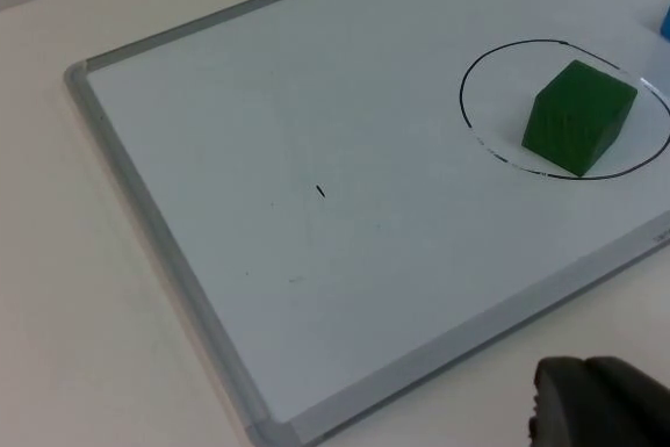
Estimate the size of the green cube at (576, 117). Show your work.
Real size: about 6.8 cm
Edges: (554, 162), (599, 71)
Apparent size = sqrt((599 - 554)^2 + (162 - 71)^2) = 102 px
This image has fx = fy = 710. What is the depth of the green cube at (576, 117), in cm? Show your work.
Distance from the camera = focal length * real size / apparent size = 710 * 6.8 / 102 = 47.3 cm
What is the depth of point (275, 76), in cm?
58.7
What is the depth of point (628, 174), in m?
0.50
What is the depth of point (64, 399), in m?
0.42
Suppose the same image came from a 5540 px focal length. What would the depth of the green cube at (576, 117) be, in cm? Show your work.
Distance from the camera = focal length * real size / apparent size = 5540 * 6.8 / 102 = 369.3 cm
